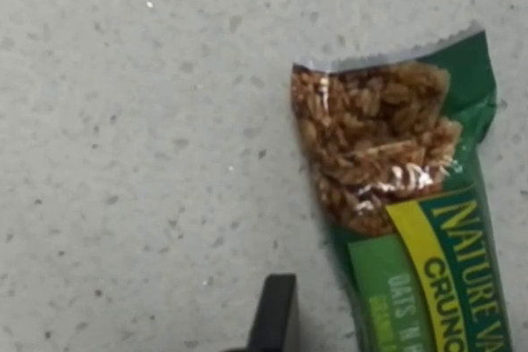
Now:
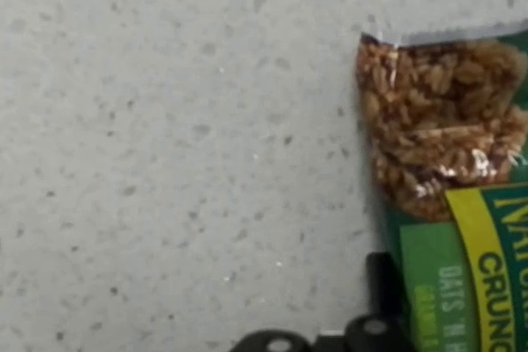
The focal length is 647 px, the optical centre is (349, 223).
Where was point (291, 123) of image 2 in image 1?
[264, 137]
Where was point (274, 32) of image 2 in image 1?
[248, 52]
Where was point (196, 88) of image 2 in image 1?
[175, 104]
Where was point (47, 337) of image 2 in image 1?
[36, 335]
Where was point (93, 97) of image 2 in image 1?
[78, 111]
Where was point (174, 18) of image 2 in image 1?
[154, 38]
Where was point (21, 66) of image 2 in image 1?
[10, 81]
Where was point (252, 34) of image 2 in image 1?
[228, 53]
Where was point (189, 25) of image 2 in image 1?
[168, 44]
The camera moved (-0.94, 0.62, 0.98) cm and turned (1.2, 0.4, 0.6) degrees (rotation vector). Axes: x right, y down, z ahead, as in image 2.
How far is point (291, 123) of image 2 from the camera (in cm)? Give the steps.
Same point in image 1: (264, 137)
Lens distortion: small
Without the rotation = (264, 137) rotated by (-1.2, -0.4, -0.6) degrees = (259, 152)
Disparity in x = 259 − 291 = -32 px
Pixels from centre = 259 − 349 = -90 px
Depth = (focal length × move right − pixels from centre × move ahead) / disparity = (647 × (-0.94) − (-90) × 0.98) / (-32) = (-608.18 − (-88.2)) / (-32) = -519.98 / (-32) = 16.2 cm
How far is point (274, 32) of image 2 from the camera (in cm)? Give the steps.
Same point in image 1: (248, 52)
Lens distortion: small
Without the rotation = (248, 52) rotated by (-1.2, -0.4, -0.6) degrees = (242, 67)
Disparity in y = 67 − 32 = 35 px
Pixels from centre = 67 − 223 = -156 px
Depth = (focal length × move down − pixels from centre × move ahead) / disparity = (647 × 0.62 − (-156) × 0.98) / 35 = (401.14 − (-152.88)) / 35 = 554.02 / 35 = 15.8 cm
